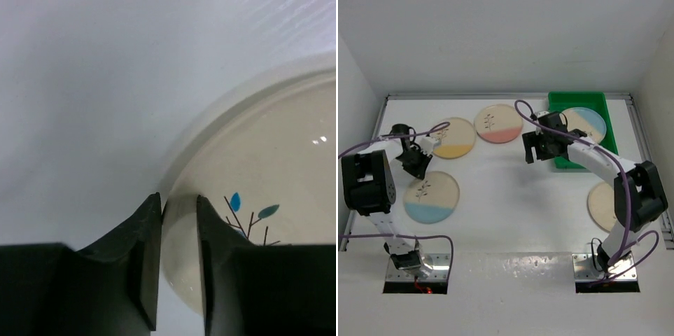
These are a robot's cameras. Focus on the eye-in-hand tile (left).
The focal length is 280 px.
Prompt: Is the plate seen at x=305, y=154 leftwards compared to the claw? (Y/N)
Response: N

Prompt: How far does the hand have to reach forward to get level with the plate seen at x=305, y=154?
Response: Approx. 12 mm.

